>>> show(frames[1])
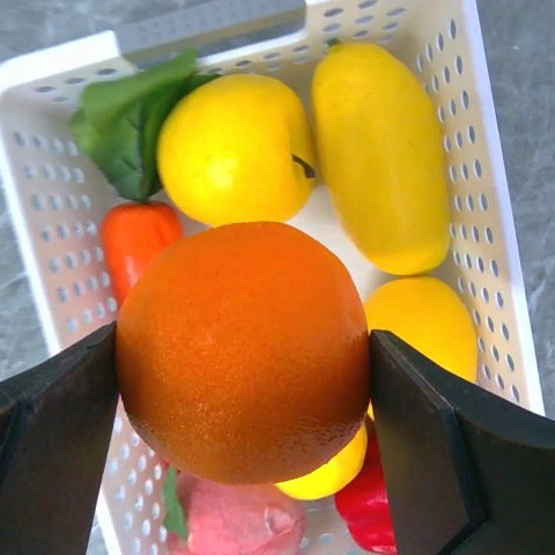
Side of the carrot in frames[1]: left.
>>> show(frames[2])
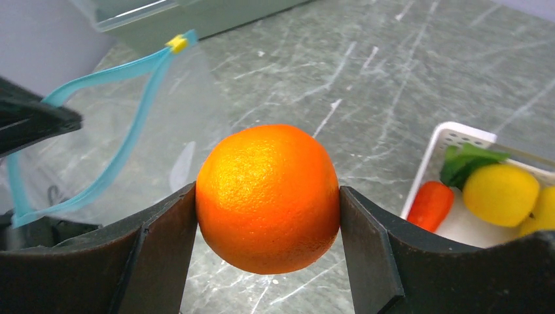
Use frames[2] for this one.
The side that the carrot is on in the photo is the right.
